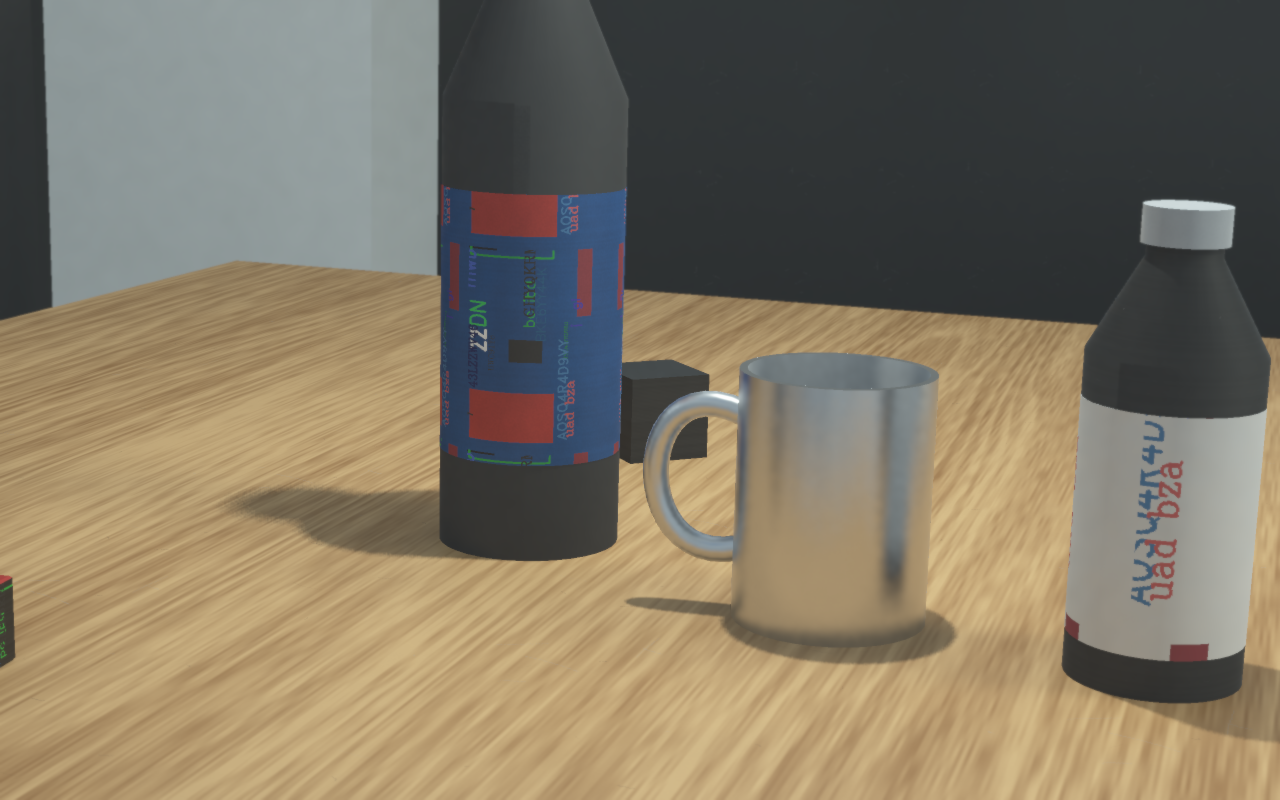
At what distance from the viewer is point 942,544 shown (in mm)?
889

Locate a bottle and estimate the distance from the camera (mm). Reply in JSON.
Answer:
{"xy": [1168, 471], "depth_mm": 685}

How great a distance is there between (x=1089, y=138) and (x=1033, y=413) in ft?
10.556

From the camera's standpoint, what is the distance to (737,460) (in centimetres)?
76.9

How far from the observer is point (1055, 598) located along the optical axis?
81.6 centimetres

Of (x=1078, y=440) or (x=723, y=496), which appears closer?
(x=1078, y=440)

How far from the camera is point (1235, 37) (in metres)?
4.329

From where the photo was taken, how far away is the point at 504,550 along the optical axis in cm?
84.7

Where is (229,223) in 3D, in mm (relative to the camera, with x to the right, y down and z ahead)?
(-648, -279, 3269)

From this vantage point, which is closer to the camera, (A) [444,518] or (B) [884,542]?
(B) [884,542]

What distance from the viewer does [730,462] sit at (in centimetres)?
102.7

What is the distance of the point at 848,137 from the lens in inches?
159.87

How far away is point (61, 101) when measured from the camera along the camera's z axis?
3.320m

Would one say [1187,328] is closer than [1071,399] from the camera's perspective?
Yes

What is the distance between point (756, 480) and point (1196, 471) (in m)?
0.157

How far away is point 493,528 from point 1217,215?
1.048ft

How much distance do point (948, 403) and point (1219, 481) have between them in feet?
1.631

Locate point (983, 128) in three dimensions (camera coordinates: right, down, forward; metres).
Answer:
(0.690, -0.546, 4.162)
